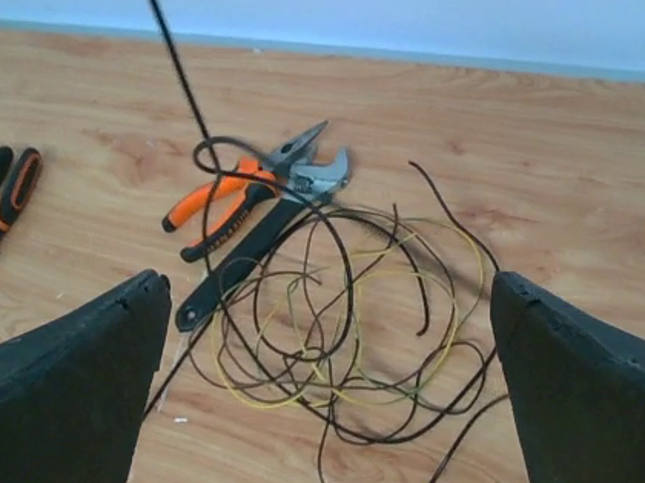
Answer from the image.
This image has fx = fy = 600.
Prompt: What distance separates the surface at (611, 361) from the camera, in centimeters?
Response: That's 8.9 centimeters.

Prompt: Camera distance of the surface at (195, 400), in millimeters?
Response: I'd say 424 millimeters.

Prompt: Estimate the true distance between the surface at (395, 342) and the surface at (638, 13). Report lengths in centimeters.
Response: Somewhere around 30.6 centimeters.

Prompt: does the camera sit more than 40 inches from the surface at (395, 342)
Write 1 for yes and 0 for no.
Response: 0

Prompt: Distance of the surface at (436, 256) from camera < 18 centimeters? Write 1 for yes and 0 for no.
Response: 0

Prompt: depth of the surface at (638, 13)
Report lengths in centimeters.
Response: Maybe 43.3 centimeters.

